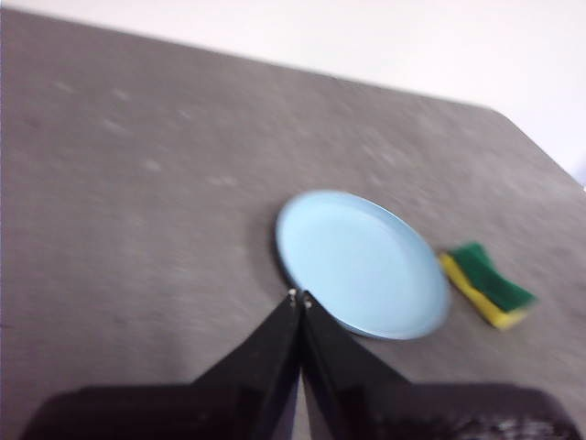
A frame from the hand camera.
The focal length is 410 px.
- Q: how far are the fingertips from the plate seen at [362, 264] in centimetres?
- Close to 35.3 cm.
- How far past the fingertips, in the pointing direction, is the sponge in centimetres?
- Estimated 33.0 cm.
- What is the lateral distance, with direction, from the gripper tips to the sponge in centimetres?
- It comes to 21.8 cm to the right.
